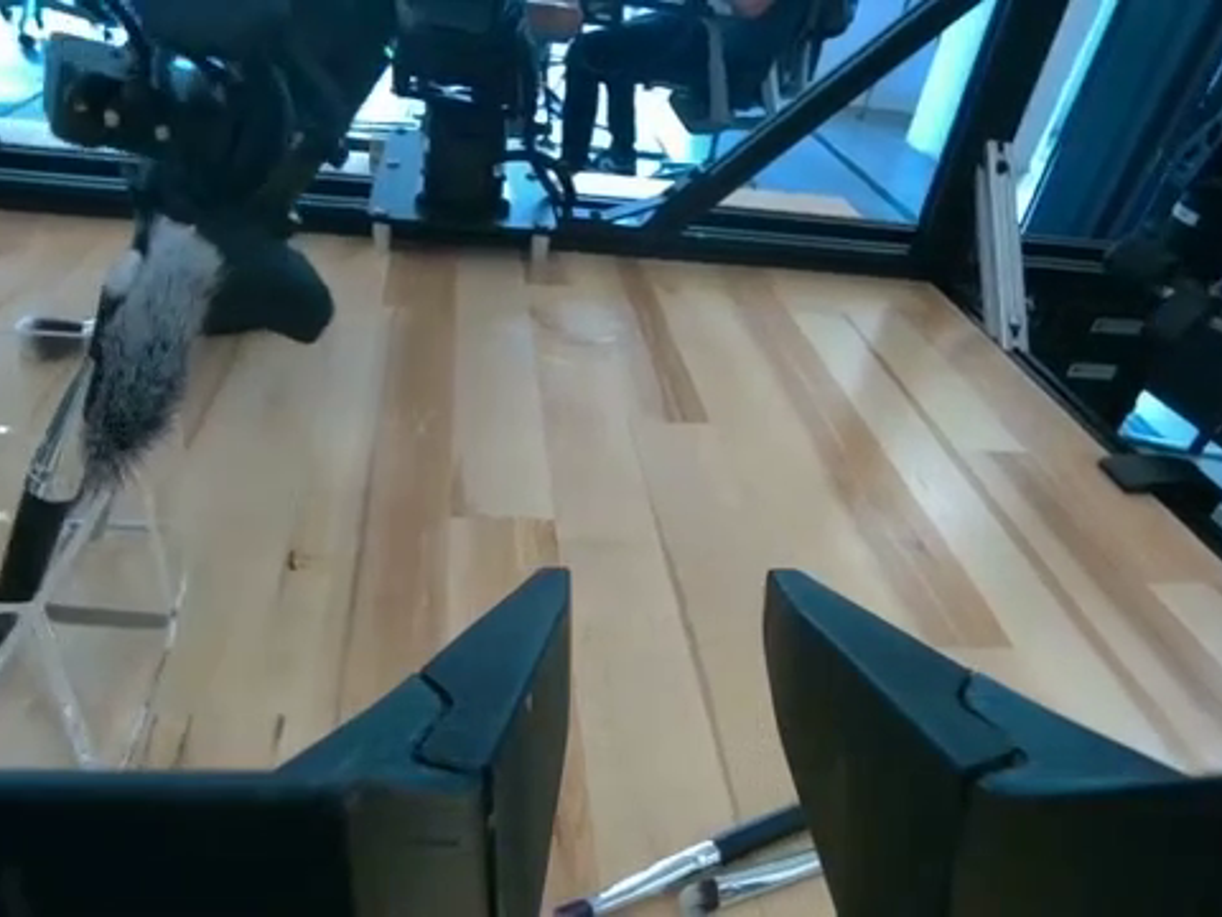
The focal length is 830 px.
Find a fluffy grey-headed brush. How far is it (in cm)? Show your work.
Pixel: (161, 289)
Opposite edges: (94, 489), (182, 226)
Apparent size = √((182 - 94)² + (489 - 226)²) = 277 px
Physical size ≈ 7.0 cm
Depth = focal length × physical size / apparent size = 830 × 7.0 / 277 = 21.0 cm
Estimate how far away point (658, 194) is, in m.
0.60
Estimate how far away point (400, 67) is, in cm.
50.1
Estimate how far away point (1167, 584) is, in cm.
36.5
